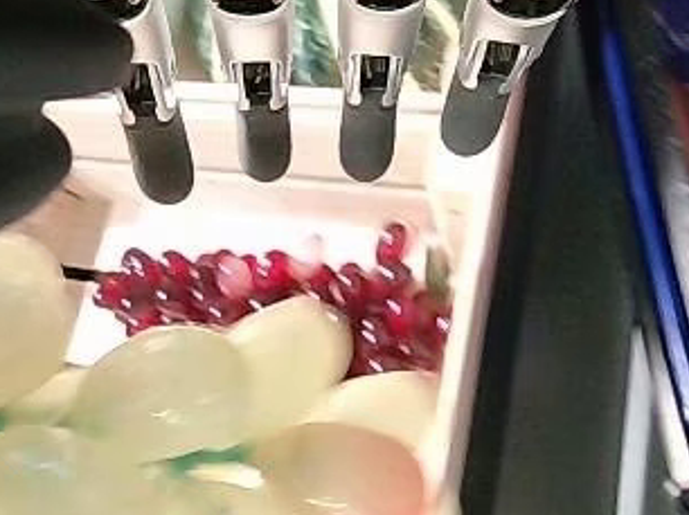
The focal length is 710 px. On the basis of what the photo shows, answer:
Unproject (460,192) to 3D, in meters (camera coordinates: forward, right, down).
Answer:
(0.348, 0.055, -0.030)

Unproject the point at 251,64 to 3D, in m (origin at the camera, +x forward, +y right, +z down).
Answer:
(0.155, -0.020, -0.040)

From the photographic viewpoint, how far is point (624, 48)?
414 millimetres

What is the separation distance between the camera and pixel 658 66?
1.336 feet

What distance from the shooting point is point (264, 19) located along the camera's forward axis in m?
0.143

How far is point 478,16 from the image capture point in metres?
0.142

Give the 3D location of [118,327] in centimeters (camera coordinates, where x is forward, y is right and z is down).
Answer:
(48.7, -15.7, 4.9)

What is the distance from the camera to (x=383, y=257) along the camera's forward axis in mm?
412

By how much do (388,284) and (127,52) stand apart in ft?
1.133

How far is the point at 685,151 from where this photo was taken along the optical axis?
1.220 feet

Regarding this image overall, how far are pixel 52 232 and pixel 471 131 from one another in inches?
17.00

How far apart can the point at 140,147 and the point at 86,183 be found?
1.251 ft

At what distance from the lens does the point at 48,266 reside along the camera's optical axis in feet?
0.511

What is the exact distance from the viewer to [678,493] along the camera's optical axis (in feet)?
0.971

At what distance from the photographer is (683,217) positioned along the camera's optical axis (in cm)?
35.0
